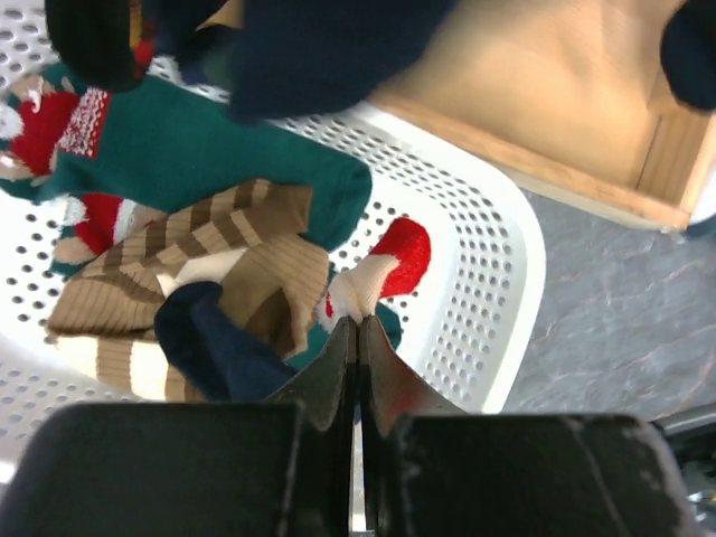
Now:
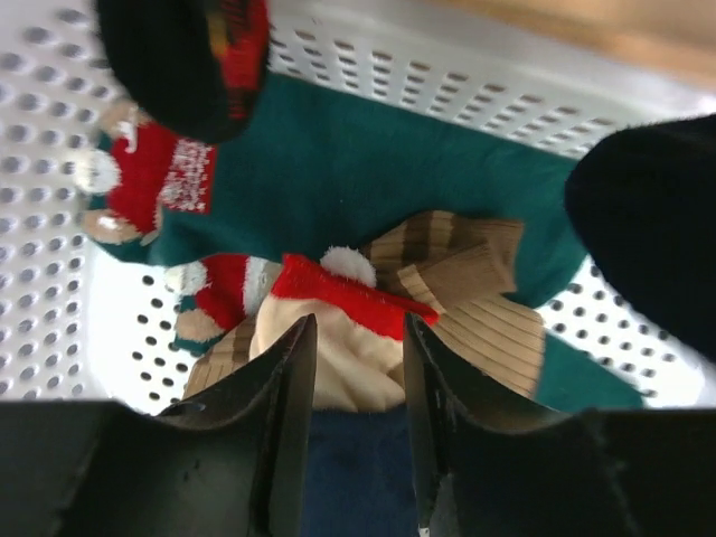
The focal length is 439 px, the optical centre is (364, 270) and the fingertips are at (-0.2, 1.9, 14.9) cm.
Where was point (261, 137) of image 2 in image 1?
[138, 113]
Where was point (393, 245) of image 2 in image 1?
[228, 197]
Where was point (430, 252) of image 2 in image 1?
[252, 203]
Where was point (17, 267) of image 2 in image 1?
out of view
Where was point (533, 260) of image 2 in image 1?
[324, 219]
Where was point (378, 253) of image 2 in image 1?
[217, 201]
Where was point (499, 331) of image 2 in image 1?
[298, 259]
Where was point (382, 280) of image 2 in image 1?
[219, 218]
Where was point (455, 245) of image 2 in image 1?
[269, 199]
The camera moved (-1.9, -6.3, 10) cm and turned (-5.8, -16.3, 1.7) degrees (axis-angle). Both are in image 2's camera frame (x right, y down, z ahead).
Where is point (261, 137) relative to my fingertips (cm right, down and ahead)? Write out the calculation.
Match in image 1: (138, 113)
Lens distortion: small
Corrected for the turn = (138, 113) rotated by (5.8, 16.3, -1.7) degrees = (269, 84)
Disparity in y = 84 - 137 = -53 px
Pixels from centre = 84 - 270 = -186 px
Depth = (focal length * move down - pixels from centre * move ahead) / disparity = (439 * (-6.3) - (-186) * 10) / (-53) = (-2765.7 - (-1860)) / (-53) = -905.7 / (-53) = 17.1 cm
Right of the camera = (x - centre x) * depth / focal length = (261 - 364) * 17.1 / 439 = -4.0 cm
Down from the camera = (y - centre y) * depth / focal length = (137 - 270) * 17.1 / 439 = -5.2 cm
From the fingertips = (right, down, depth) - fingertips = (-4.0, -5.2, 17.1) - (-0.2, 1.9, 14.9) = (-3.8, -7.1, 2.2) cm
If I closed now, would that point be between the fingertips? no
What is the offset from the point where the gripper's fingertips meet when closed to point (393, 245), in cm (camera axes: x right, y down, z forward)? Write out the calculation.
Match in image 1: (228, 197)
Lens distortion: small
Corrected for the turn = (228, 197) rotated by (5.8, 16.3, -1.7) degrees = (353, 157)
Disparity in y = 157 - 245 = -88 px
Pixels from centre = 157 - 270 = -113 px
Depth = (focal length * move down - pixels from centre * move ahead) / disparity = (439 * (-6.3) - (-113) * 10) / (-88) = (-2765.7 - (-1130)) / (-88) = -1635.7 / (-88) = 18.6 cm
Right of the camera = (x - centre x) * depth / focal length = (393 - 364) * 18.6 / 439 = 1.2 cm
Down from the camera = (y - centre y) * depth / focal length = (245 - 270) * 18.6 / 439 = -1.1 cm
From the fingertips = (right, down, depth) - fingertips = (1.2, -1.1, 18.6) - (-0.2, 1.9, 14.9) = (1.4, -3.0, 3.7) cm
If I closed now, would that point be between the fingertips? no
